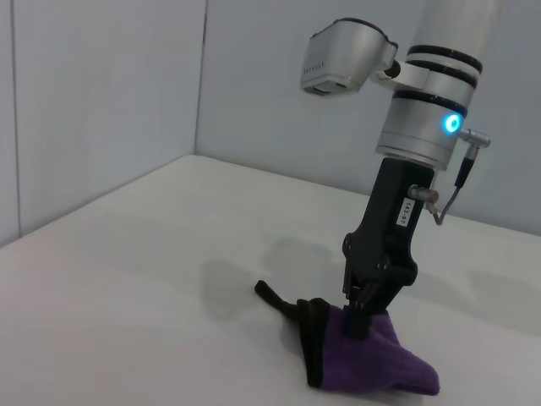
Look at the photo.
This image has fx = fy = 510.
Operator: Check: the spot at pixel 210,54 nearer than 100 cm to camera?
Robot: yes
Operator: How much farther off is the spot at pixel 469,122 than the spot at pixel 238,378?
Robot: 35.7 cm
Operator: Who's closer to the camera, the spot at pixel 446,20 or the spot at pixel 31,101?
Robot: the spot at pixel 446,20
